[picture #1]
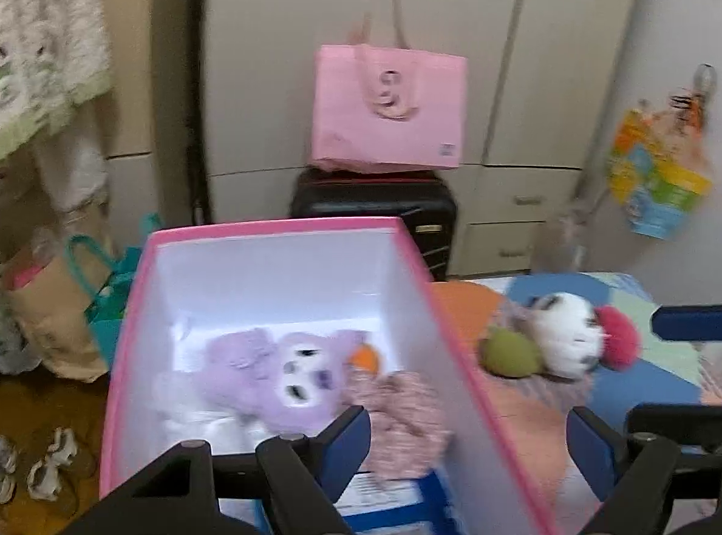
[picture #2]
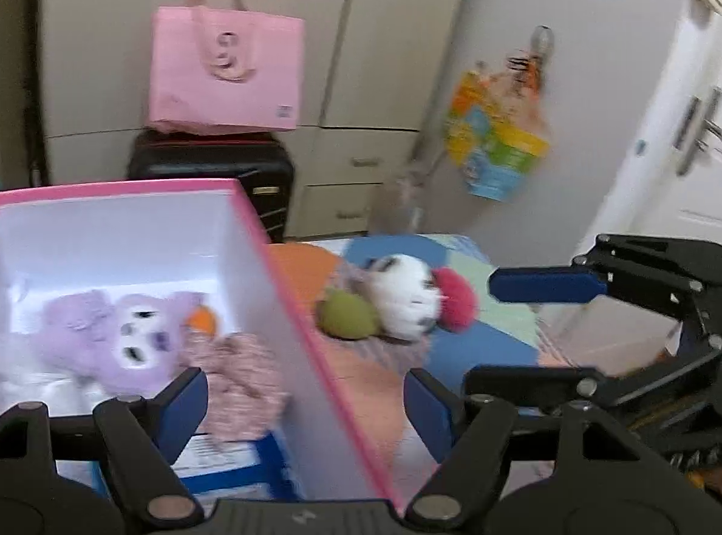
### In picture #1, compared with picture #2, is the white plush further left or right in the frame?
right

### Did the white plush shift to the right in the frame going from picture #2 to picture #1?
yes

